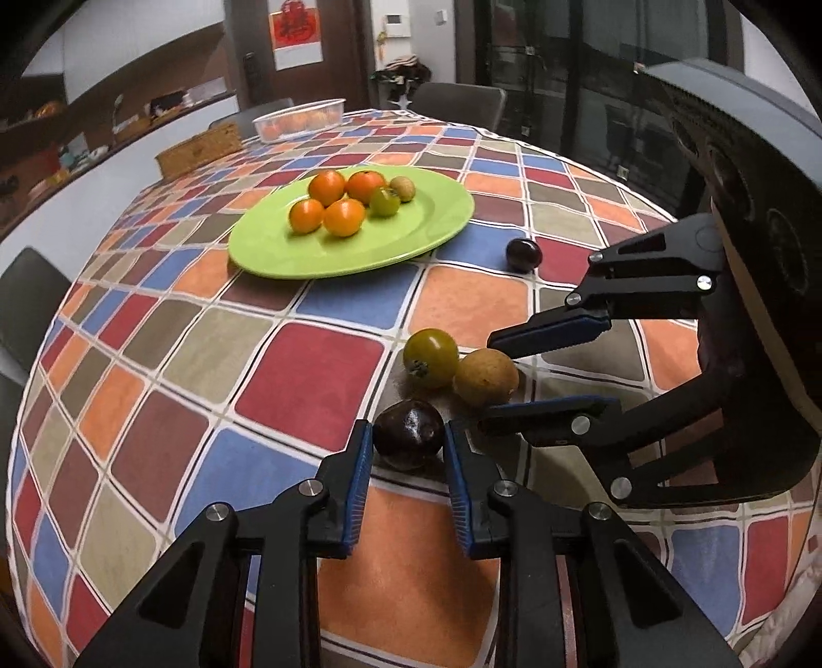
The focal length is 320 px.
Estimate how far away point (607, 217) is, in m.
0.28
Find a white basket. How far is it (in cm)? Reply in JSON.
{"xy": [298, 118], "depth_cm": 59.9}
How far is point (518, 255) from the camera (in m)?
0.20
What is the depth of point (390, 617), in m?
0.09
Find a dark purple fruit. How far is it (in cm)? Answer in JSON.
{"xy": [408, 434], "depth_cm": 11.2}
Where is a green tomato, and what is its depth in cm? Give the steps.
Position in the image: (430, 356)
Edges: (430, 328), (430, 390)
Span in the image = 390 − 328 = 62 px
True span ≈ 2.8 cm
Depth = focal length × true span ÷ span in the image = 320 × 2.8 ÷ 62 = 14.5 cm
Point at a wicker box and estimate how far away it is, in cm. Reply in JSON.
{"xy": [199, 152], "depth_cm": 60.2}
